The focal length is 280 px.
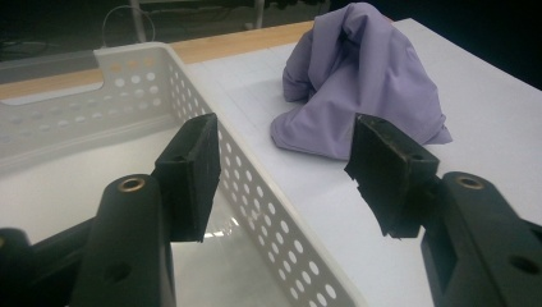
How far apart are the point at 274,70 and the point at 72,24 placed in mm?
1578

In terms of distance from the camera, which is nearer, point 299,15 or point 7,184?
point 7,184

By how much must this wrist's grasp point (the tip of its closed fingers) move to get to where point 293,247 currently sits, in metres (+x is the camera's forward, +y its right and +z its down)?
(0.068, 0.009, 0.064)

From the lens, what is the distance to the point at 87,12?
1454 millimetres

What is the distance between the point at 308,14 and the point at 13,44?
1.804 metres

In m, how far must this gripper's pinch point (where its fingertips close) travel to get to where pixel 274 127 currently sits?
0.218

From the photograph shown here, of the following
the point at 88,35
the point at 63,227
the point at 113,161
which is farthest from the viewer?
the point at 88,35

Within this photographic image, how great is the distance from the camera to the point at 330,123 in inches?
11.18

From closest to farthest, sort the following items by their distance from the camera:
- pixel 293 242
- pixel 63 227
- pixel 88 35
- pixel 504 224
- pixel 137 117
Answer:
pixel 504 224 → pixel 293 242 → pixel 63 227 → pixel 137 117 → pixel 88 35

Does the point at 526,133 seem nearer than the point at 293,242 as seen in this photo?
No

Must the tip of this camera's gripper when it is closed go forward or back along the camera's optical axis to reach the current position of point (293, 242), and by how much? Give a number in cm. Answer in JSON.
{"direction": "forward", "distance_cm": 6.6}

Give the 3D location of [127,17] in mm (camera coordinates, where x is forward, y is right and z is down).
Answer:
(1537, -804, -762)

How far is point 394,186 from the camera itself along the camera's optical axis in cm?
8.4

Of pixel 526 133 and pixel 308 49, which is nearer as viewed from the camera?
pixel 308 49

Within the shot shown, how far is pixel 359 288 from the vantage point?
224 millimetres

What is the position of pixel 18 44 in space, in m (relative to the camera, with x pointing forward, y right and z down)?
(1.391, -1.273, -0.553)

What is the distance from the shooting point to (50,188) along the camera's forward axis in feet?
0.803

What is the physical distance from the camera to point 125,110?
0.954 feet

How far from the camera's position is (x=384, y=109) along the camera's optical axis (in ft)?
0.950

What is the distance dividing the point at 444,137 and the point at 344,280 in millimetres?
237

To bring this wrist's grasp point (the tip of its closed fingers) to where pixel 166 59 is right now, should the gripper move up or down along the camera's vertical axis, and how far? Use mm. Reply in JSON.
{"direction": "up", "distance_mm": 88}

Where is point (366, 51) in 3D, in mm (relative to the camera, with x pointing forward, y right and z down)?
(261, 90, -96)

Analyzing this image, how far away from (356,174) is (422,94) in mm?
227

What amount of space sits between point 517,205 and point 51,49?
1.872m

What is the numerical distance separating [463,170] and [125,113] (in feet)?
1.300

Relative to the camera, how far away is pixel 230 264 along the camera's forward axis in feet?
0.737

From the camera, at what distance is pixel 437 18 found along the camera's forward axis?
707mm
